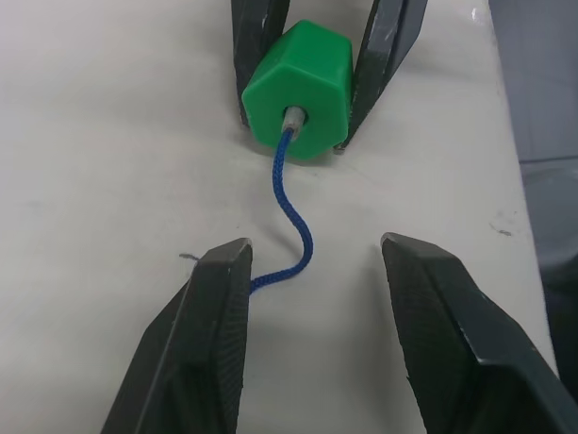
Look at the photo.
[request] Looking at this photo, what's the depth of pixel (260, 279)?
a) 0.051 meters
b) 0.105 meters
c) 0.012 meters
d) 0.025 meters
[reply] b
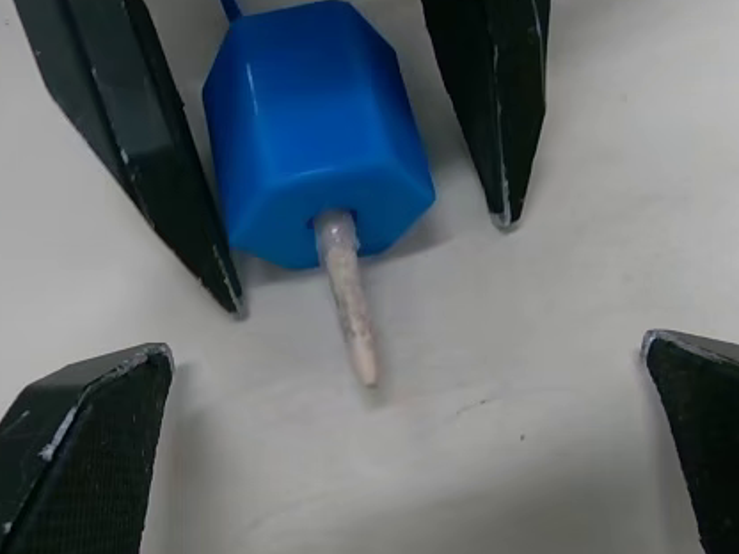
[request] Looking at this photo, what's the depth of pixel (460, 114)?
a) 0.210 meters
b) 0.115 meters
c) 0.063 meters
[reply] b
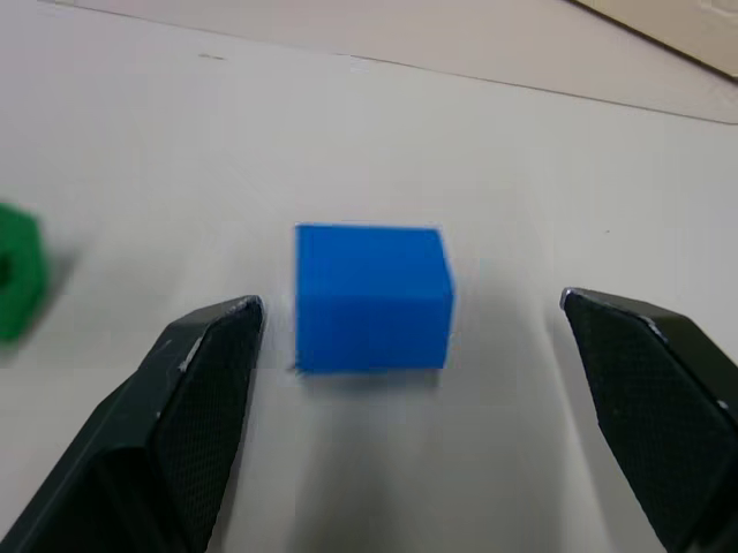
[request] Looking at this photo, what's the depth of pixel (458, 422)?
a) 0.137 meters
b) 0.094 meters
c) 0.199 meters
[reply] b
